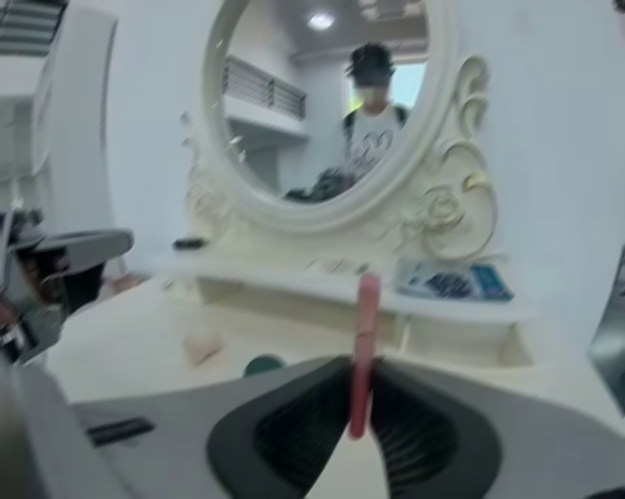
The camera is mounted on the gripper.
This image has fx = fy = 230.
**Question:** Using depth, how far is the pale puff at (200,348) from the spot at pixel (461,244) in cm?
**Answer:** 41.3 centimeters

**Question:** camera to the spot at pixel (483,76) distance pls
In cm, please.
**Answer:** 21.2 centimeters

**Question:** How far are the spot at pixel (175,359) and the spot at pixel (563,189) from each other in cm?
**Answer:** 66.9 centimeters

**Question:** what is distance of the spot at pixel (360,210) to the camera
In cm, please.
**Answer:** 34.9 centimeters

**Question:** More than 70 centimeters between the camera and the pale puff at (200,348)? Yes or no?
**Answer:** no

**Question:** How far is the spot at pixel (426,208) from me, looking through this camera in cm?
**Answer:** 30.0 centimeters

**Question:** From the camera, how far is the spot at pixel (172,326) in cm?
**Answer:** 39.9 centimeters

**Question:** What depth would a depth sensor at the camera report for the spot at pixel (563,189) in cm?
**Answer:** 22.1 centimeters

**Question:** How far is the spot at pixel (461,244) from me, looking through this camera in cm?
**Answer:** 29.7 centimeters

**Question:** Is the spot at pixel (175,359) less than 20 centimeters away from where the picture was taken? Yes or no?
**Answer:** no

